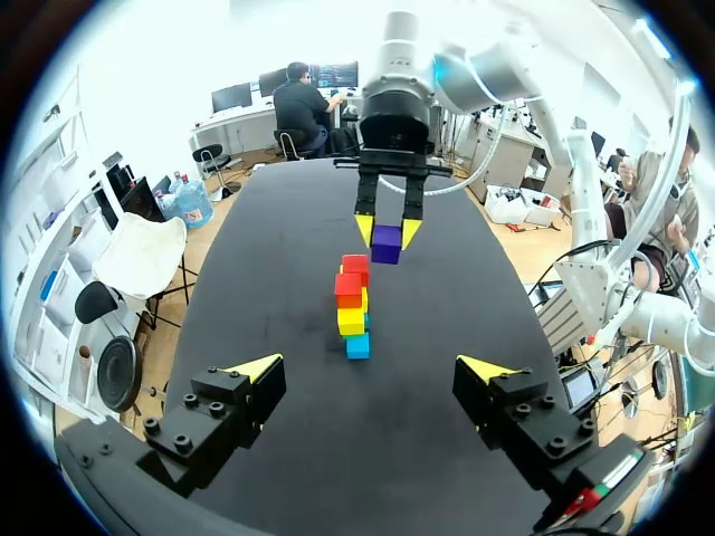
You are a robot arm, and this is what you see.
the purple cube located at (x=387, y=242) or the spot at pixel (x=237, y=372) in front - the spot at pixel (x=237, y=372)
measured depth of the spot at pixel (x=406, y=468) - 0.22 meters
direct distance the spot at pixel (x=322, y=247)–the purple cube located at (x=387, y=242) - 0.26 meters
